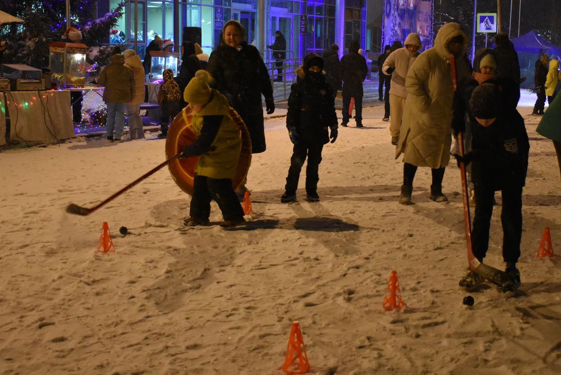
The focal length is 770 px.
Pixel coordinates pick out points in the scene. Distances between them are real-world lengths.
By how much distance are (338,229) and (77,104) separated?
34.1ft

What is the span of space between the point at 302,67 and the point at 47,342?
487 cm

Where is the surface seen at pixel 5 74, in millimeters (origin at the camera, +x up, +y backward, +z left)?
(2094, -14454, 5088)

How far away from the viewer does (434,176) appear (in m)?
8.73

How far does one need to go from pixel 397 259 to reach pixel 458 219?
167 centimetres

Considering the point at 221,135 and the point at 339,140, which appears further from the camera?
the point at 339,140

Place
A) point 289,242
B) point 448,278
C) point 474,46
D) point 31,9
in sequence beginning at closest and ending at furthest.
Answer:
point 448,278 < point 289,242 < point 31,9 < point 474,46

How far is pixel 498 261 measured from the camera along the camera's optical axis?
21.2ft

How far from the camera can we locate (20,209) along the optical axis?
848 centimetres

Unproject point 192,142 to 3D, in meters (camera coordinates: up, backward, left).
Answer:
(0.47, -8.08, 0.92)

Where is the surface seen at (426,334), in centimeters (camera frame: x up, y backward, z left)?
(-93, -481, -93)

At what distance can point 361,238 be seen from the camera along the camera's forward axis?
7.20 metres

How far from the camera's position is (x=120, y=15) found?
2196cm

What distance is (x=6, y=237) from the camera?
287 inches

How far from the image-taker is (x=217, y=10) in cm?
3188

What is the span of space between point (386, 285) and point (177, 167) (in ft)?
10.5

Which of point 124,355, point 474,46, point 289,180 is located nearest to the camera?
point 124,355

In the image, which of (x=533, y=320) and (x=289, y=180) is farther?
(x=289, y=180)

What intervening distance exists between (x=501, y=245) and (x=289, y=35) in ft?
97.5

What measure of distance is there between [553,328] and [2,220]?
558 centimetres

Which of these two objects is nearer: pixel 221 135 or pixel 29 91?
pixel 221 135

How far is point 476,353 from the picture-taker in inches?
177

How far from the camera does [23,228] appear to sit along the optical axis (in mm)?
7637
